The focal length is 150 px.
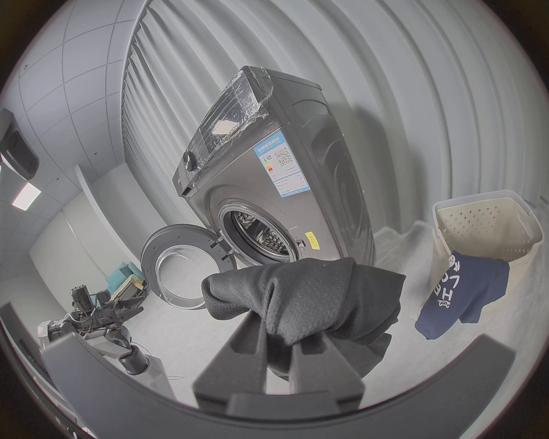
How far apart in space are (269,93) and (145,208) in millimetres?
4456

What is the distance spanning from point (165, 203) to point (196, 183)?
2.781 meters

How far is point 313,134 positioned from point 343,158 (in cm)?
18.7

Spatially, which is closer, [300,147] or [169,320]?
[300,147]

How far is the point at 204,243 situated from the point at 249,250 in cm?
19.9

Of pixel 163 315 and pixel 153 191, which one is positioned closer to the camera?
pixel 163 315

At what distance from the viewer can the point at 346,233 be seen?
1.094 ft

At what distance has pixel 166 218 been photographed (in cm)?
320.9

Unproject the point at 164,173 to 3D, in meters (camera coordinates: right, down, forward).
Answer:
(-1.554, -0.646, 1.753)

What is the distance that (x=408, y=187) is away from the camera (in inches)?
22.50

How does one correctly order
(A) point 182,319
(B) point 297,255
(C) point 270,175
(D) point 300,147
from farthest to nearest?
(A) point 182,319, (B) point 297,255, (C) point 270,175, (D) point 300,147

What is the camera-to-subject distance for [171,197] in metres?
2.129

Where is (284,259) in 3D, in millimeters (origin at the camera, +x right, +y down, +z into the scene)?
(40, 164, 597)

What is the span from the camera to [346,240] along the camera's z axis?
32.8 centimetres

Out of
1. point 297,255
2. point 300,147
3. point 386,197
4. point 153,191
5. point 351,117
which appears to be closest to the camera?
point 300,147

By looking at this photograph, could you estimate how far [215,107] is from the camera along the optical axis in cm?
23.6

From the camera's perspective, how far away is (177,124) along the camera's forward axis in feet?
3.377

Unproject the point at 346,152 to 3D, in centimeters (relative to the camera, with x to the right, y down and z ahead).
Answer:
(25.4, -23.5, 46.5)

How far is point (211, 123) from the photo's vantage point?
0.265 meters

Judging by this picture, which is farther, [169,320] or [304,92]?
[169,320]

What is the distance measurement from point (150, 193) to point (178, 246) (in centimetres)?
350.4

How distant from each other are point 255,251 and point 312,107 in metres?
0.576

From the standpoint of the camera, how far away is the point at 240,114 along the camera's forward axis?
0.701 feet
